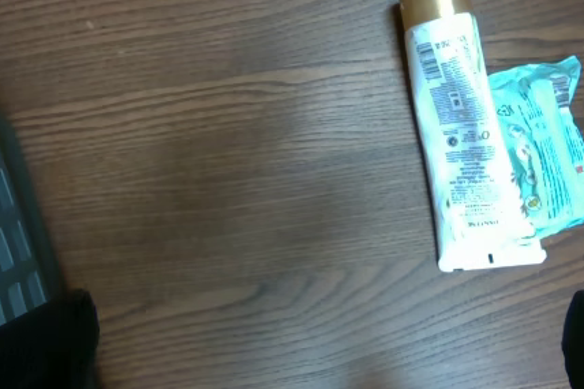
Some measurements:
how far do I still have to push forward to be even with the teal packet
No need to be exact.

210 millimeters

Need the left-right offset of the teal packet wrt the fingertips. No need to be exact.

Right: 171 millimeters

